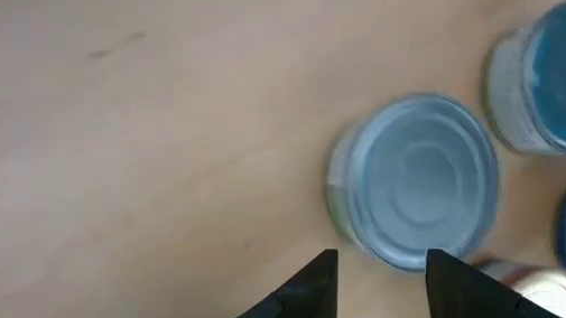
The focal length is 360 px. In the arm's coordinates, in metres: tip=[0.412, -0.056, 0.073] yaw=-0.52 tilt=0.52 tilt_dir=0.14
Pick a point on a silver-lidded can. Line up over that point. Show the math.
Silver-lidded can: at (418, 197)
Going straight down, the gripper lands at: (296, 235)
Error right in the picture ≈ 0.048 m
Error up in the picture ≈ 0.018 m
Picture right, in the arm's axes = (cos(yaw), sin(yaw)) = (cos(-0.52), sin(-0.52)) = (0.868, -0.497)
Picture up, in the arm's axes = (-sin(yaw), cos(yaw)) = (0.497, 0.868)
Move = error right × picture right + error up × picture up = 0.048 × (0.868, -0.497) + 0.018 × (0.497, 0.868) = (0.051, -0.008) m
Goal = tip + move = (0.412, -0.056) + (0.051, -0.008) = (0.463, -0.064) m
Distance to move = √(0.051² + (-0.008)²) = 0.052 m
Lined up already (within 0.02 m)? 0.052 ≥ 0.02, so no
